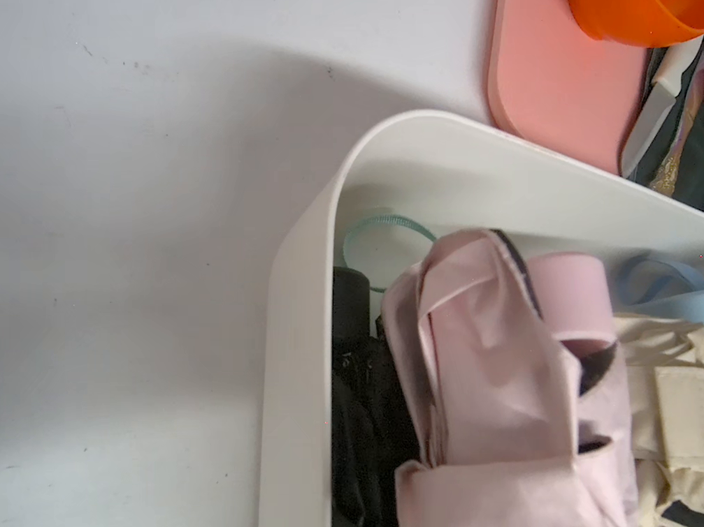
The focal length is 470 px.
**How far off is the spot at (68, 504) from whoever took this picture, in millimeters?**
~147 mm

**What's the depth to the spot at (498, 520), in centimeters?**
~10 cm

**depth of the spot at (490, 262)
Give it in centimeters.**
~12 cm

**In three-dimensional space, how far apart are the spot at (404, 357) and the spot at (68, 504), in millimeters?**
~123 mm

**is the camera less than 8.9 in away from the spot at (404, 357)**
Yes

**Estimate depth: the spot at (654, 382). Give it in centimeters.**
~17 cm

